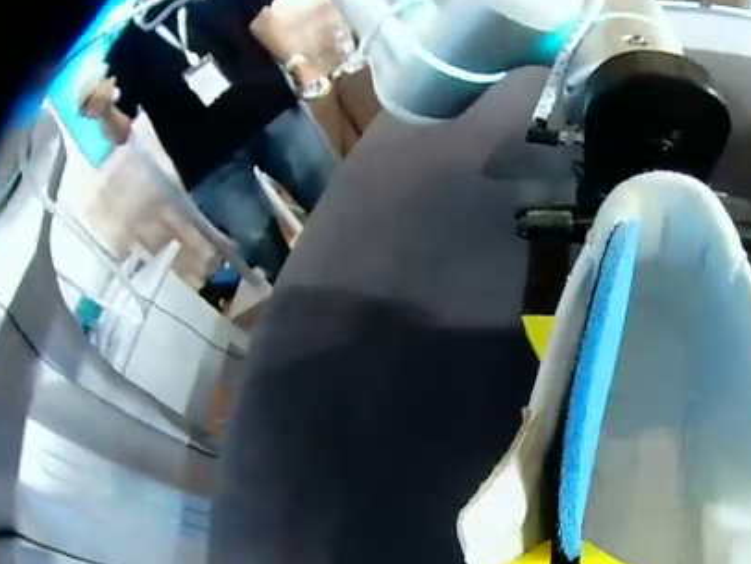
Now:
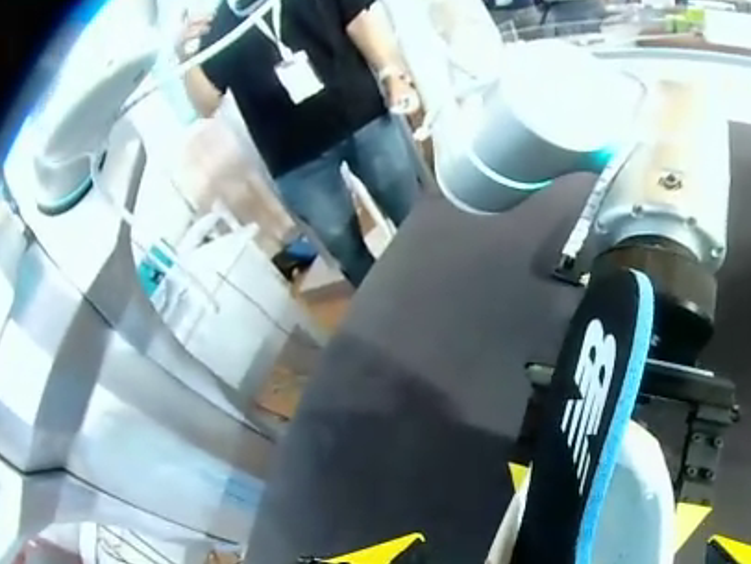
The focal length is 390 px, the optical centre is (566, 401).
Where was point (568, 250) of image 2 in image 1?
[539, 115]
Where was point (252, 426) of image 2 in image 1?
[200, 447]
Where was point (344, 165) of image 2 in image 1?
[257, 168]
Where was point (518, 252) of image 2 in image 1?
[467, 165]
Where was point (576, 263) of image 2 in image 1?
[549, 124]
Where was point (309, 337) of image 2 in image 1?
[245, 351]
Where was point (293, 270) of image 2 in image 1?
[219, 301]
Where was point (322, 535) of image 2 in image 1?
[288, 513]
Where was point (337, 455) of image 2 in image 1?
[292, 412]
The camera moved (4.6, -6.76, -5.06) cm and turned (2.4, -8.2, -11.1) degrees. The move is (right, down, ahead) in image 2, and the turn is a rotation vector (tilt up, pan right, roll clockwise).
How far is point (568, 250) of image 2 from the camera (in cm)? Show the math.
Same point in image 1: (539, 115)
Lens distortion: too large to triangulate
Depth by eye ≈ 25.8 cm
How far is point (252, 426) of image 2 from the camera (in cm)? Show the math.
Same point in image 1: (200, 447)
Lens distortion: too large to triangulate
Depth by eye ≈ 58.0 cm
